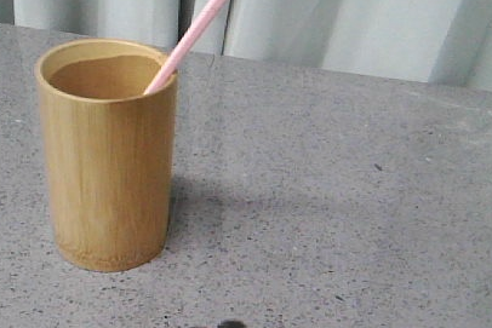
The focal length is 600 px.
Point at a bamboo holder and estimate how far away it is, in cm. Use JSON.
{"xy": [108, 133], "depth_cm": 32.7}
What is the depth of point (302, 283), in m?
0.41
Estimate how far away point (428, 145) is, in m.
0.57
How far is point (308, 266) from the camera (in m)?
0.42
